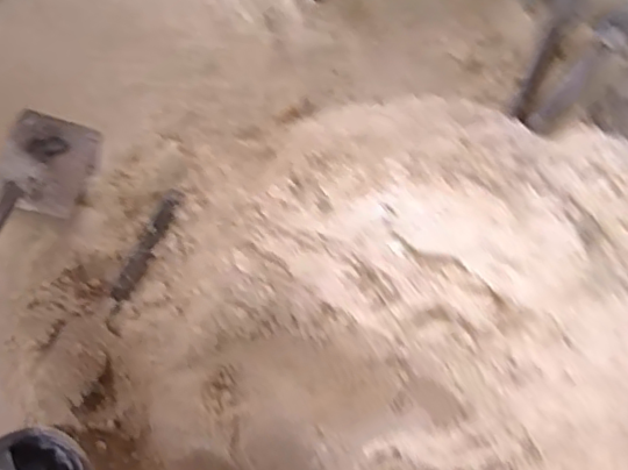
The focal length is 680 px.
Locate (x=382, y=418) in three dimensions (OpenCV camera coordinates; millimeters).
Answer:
(61, 182, 707)

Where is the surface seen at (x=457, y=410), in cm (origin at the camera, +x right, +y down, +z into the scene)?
(14.0, 18.3, 76.0)

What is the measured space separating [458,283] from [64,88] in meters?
0.512

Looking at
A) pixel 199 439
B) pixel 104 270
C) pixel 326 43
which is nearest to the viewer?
pixel 199 439

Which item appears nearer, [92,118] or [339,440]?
[339,440]

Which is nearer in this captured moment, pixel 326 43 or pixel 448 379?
pixel 448 379

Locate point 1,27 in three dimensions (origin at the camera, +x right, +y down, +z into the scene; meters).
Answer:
(-0.401, -0.271, 0.821)

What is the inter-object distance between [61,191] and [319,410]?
380 millimetres

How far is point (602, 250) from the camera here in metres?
0.687

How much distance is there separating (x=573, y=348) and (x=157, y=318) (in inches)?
15.70

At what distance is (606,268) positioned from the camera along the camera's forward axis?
2.242ft

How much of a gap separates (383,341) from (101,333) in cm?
29.8

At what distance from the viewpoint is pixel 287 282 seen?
76.0 cm

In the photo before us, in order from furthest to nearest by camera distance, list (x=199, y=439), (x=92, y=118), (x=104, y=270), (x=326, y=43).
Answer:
(x=326, y=43) → (x=92, y=118) → (x=104, y=270) → (x=199, y=439)

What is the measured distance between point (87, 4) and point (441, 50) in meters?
0.484

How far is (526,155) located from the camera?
70.5 cm

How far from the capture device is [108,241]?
2.478 ft

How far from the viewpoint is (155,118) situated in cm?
82.9

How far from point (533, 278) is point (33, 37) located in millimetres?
643

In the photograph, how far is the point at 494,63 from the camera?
3.310 ft

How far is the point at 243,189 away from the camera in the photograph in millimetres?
777

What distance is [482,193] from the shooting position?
26.54 inches
